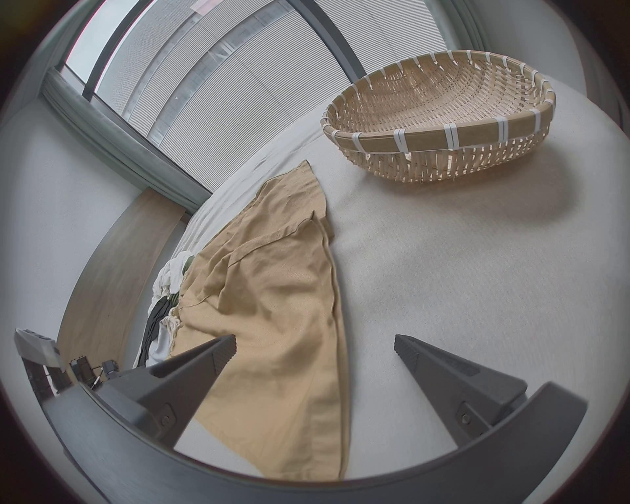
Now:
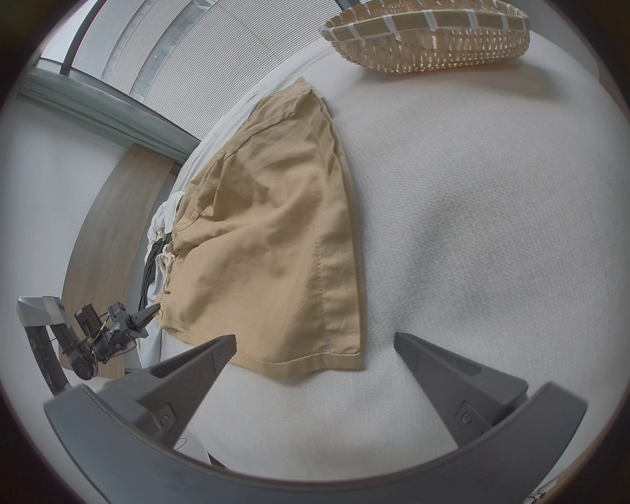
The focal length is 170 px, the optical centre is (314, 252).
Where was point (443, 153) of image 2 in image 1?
[439, 323]
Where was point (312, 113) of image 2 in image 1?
[314, 242]
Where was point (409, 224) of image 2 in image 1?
[393, 394]
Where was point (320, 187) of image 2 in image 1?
[320, 329]
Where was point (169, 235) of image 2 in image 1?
[174, 296]
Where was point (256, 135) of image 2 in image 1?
[259, 250]
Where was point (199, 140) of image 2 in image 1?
[210, 192]
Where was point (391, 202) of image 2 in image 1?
[381, 370]
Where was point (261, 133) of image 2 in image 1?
[263, 248]
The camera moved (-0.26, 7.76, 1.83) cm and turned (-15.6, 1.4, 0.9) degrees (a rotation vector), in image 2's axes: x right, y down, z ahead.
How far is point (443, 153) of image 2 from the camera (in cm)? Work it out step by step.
Same point in image 1: (439, 323)
Lens distortion: too large to triangulate
Depth by eye ≈ 7.8 cm
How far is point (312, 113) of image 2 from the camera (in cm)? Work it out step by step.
Same point in image 1: (314, 242)
Lens distortion: too large to triangulate
Depth by eye ≈ 13.3 cm
